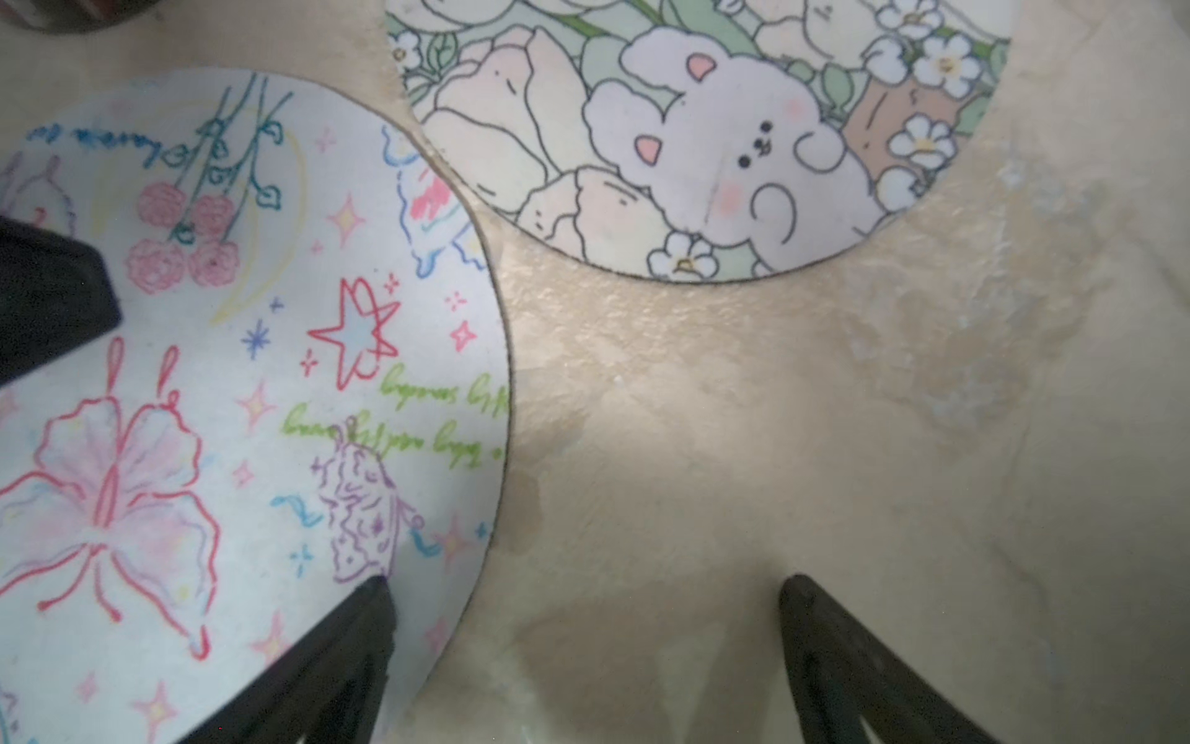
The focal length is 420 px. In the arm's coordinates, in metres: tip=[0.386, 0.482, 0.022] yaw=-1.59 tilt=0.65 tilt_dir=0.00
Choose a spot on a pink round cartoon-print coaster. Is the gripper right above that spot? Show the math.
Pink round cartoon-print coaster: pixel (696, 141)
Where the gripper would land: (590, 598)
Offset right in the picture ≈ 0.029 m
Offset up in the picture ≈ 0.111 m
Picture right, in the arm's axes = (cos(yaw), sin(yaw)) = (cos(-1.59), sin(-1.59)) = (-0.019, -1.000)
Picture up, in the arm's axes = (-sin(yaw), cos(yaw)) = (1.000, -0.019)
Move = offset right × picture right + offset up × picture up = 0.029 × (-0.019, -1.000) + 0.111 × (1.000, -0.019) = (0.110, -0.031) m
Target = tip + move = (0.386, 0.482) + (0.110, -0.031) = (0.496, 0.451) m
Length of the move = √(0.110² + (-0.031)²) = 0.114 m
Lined up (within 0.02 m)? 0.114 ≥ 0.02, so no
